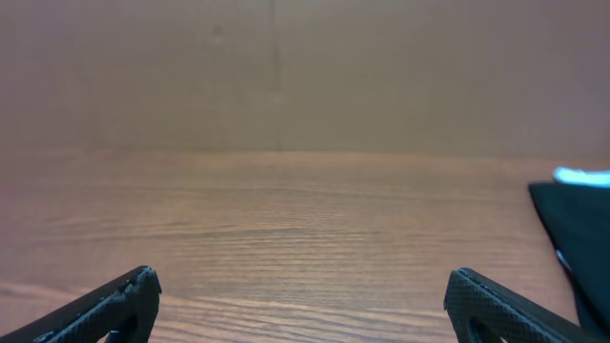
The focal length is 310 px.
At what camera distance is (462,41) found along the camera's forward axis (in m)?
0.518

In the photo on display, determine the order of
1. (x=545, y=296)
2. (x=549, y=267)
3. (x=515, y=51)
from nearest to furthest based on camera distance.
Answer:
1. (x=545, y=296)
2. (x=549, y=267)
3. (x=515, y=51)

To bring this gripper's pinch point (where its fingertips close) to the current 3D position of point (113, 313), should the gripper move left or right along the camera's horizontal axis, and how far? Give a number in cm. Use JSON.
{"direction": "left", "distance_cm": 4.5}

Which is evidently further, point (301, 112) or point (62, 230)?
point (301, 112)

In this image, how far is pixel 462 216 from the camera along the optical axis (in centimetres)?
42.3

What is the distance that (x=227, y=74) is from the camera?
1.901 ft

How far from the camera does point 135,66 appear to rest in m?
0.587

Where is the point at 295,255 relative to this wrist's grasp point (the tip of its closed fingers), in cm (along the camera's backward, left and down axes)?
(-26.9, 0.7, 6.6)

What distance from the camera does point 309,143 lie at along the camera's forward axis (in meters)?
0.632

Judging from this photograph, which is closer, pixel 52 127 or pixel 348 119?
pixel 348 119

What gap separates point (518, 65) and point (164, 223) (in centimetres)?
62.5

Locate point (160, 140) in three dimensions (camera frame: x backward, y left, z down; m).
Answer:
(-0.660, 0.303, -0.064)

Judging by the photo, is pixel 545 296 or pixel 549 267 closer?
pixel 545 296

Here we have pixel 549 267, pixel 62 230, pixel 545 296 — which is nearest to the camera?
pixel 545 296

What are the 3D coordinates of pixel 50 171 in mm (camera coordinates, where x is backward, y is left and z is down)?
(-578, 477, 3)

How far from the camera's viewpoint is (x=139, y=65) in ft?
1.920

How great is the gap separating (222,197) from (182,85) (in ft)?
0.850

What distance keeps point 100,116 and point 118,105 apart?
2.18 inches

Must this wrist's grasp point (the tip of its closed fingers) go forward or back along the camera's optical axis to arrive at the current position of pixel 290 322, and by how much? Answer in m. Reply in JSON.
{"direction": "forward", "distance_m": 0.190}

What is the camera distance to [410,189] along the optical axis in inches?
19.38

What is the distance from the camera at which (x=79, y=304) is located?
0.067 meters

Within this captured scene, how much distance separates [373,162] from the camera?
58.6cm

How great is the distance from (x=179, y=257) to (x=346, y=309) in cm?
20.2

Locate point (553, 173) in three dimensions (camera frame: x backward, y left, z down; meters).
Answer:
(-0.525, -0.431, 0.006)

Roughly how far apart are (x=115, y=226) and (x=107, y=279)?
104 mm

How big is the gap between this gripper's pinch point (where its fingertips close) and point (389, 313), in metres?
0.235

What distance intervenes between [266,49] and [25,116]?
55.5 cm
